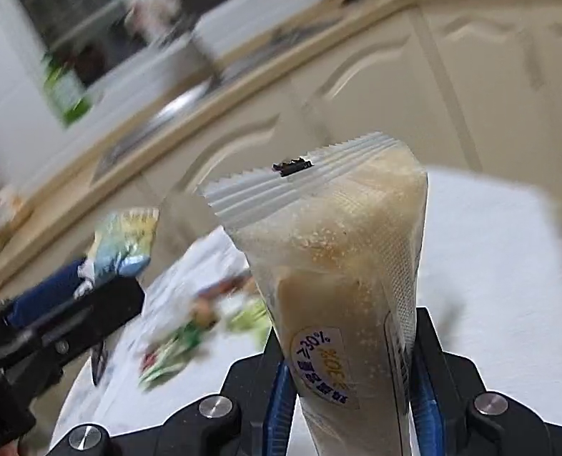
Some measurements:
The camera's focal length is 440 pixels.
The real-world distance between pixel x=76, y=107 and pixel x=393, y=23 is approximately 1048 mm.
The depth of pixel x=214, y=455 is 73 mm.
The camera sees pixel x=76, y=107 at a depth of 1348 mm.
Of pixel x=393, y=23 and pixel x=304, y=204, the lower depth value goes to pixel x=304, y=204.
From where the picture was taken, pixel x=102, y=57 is about 1389 mm away.
Of pixel x=533, y=449 and pixel x=200, y=92, the one in front from the camera's view is pixel x=533, y=449.
